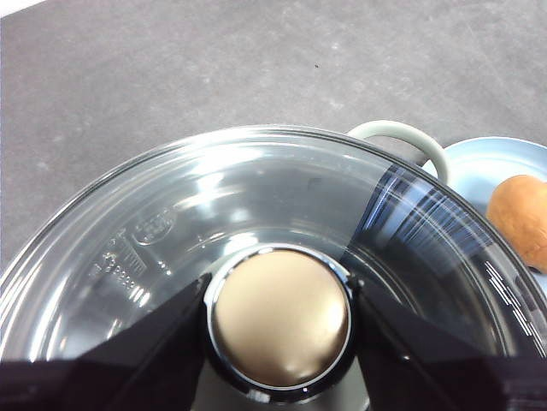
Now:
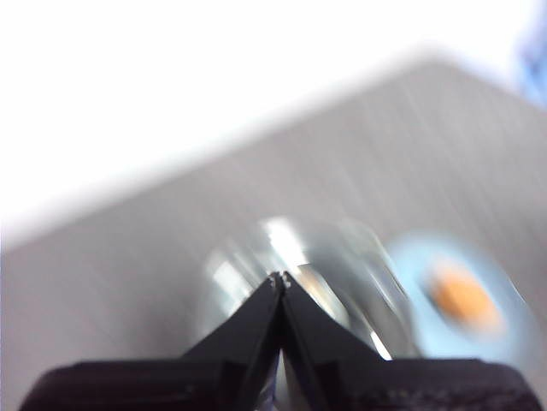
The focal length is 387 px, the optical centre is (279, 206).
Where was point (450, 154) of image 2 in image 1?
[489, 0]
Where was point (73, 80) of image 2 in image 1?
out of view
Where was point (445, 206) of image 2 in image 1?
[493, 81]
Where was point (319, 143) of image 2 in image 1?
out of view
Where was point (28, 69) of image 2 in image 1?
out of view
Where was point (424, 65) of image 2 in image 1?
out of view
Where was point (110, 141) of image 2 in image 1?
out of view
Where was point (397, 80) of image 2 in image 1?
out of view
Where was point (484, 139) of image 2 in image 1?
out of view
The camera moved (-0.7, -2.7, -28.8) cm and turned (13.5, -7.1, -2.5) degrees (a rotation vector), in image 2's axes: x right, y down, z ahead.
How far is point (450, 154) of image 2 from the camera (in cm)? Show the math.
Match in image 1: (489, 0)
Lens distortion: small
With the camera's turn undone = (489, 0) rotated by (-13.5, 7.1, 2.5) degrees = (540, 105)
Disparity in x = 540 - 450 = 90 px
Pixels from centre = 540 - 279 = 261 px
Depth = (focal length * move right - pixels from centre * move ahead) / disparity = (387 * (-0.7) - 261 * (-28.8)) / 90 = (-270.9 - (-7516.8)) / 90 = 7245.9 / 90 = 80.5 cm
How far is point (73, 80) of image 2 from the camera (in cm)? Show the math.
Match in image 1: out of view, so can't triangulate
Depth by eye: about 63.6 cm
